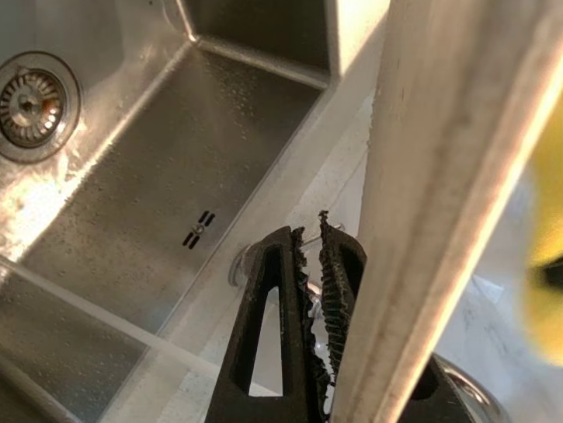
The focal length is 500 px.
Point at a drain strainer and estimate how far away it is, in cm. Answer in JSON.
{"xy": [30, 107], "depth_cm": 51.6}
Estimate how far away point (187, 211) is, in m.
0.576
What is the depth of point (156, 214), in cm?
57.9
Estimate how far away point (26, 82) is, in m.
0.499
